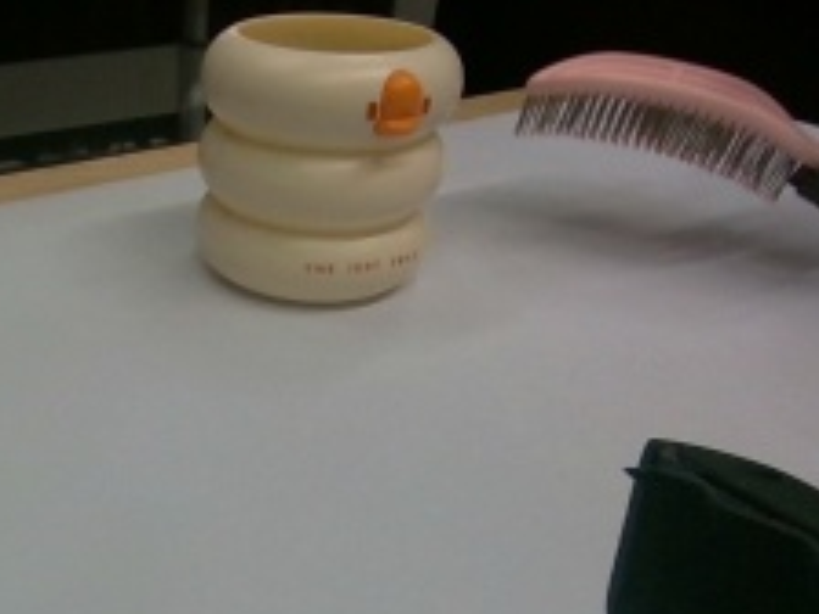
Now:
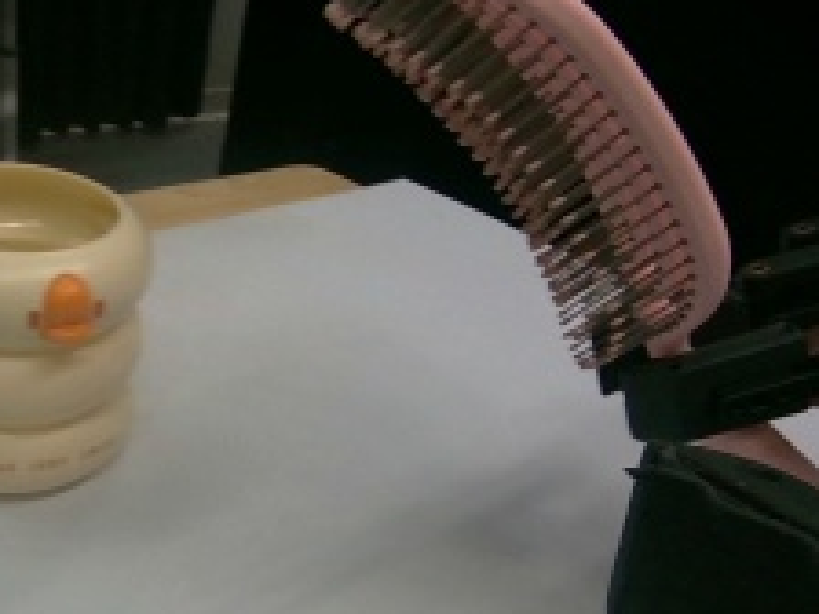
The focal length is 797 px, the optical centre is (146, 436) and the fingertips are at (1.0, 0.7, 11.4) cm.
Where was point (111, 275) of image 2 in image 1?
[436, 77]
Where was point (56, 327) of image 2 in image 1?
[390, 118]
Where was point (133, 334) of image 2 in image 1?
[437, 156]
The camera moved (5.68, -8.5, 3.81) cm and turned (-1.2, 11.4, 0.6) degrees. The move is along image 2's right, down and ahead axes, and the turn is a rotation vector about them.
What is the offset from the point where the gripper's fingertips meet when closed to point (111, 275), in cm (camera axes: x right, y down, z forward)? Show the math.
Same point in image 1: (436, 77)
Lens distortion: small
Without the rotation = (436, 77) rotated by (1.2, -11.4, -0.6) degrees = (265, 73)
Disparity in y = 73 - 275 = -202 px
Pixels from centre = 73 - 436 = -363 px
Depth = (focal length × move down - pixels from centre × move ahead) / disparity = (797 × (-8.5) - (-363) × 3.81) / (-202) = (-6774.5 - (-1383.03)) / (-202) = -5391.47 / (-202) = 26.7 cm
Right of the camera = (x - centre x) × depth / focal length = (111 - 146) × 26.7 / 797 = -1.2 cm
Down from the camera = (y - centre y) × depth / focal length = (275 - 436) × 26.7 / 797 = -5.4 cm
From the fingertips = (right, down, depth) - fingertips = (-1.2, -5.4, 26.7) - (1.0, 0.7, 11.4) = (-2.2, -6.1, 15.3) cm
Between the fingers? no
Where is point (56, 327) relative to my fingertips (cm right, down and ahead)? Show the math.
Same point in image 1: (390, 118)
Lens distortion: small
Without the rotation = (390, 118) rotated by (1.2, -11.4, -0.6) degrees = (222, 110)
Disparity in y = 110 - 327 = -217 px
Pixels from centre = 110 - 436 = -326 px
Depth = (focal length × move down - pixels from centre × move ahead) / disparity = (797 × (-8.5) - (-326) × 3.81) / (-217) = (-6774.5 - (-1242.06)) / (-217) = -5532.44 / (-217) = 25.5 cm
Right of the camera = (x - centre x) × depth / focal length = (56 - 146) × 25.5 / 797 = -2.9 cm
Down from the camera = (y - centre y) × depth / focal length = (327 - 436) × 25.5 / 797 = -3.5 cm
From the fingertips = (right, down, depth) - fingertips = (-2.9, -3.5, 25.5) - (1.0, 0.7, 11.4) = (-3.9, -4.2, 14.1) cm
Between the fingers? no
